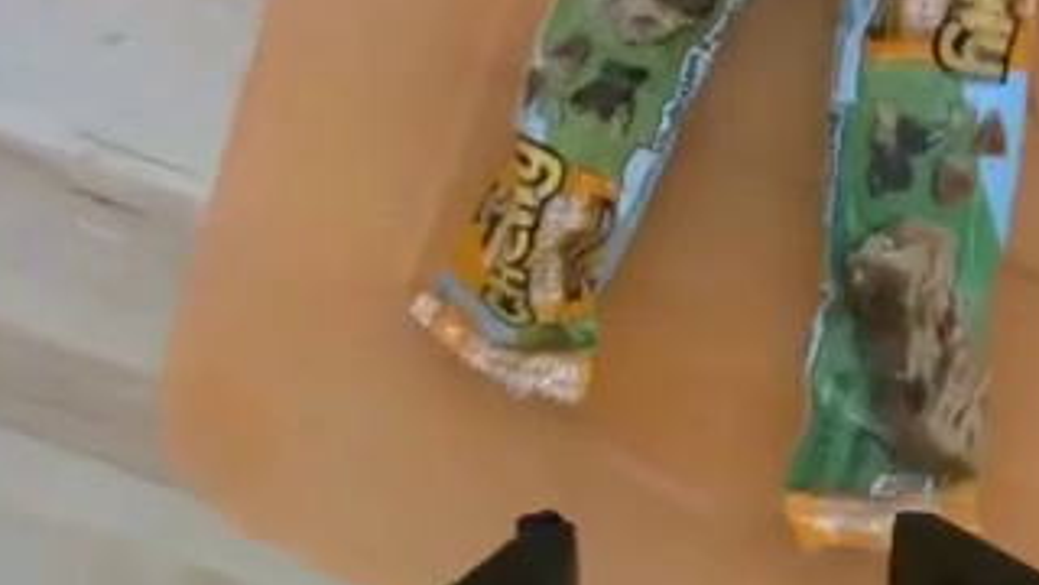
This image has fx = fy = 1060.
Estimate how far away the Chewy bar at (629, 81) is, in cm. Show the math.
Physical span ~ 2.7 cm
Edges: (538, 41), (686, 107)
Apparent span = sqrt((686 - 538)**2 + (107 - 41)**2) = 162 px
Distance = focal length * physical span / apparent span = 1060 * 2.7 / 162 = 17.7 cm
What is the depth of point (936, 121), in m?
0.163
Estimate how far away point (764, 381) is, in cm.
20.6
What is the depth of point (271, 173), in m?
0.215
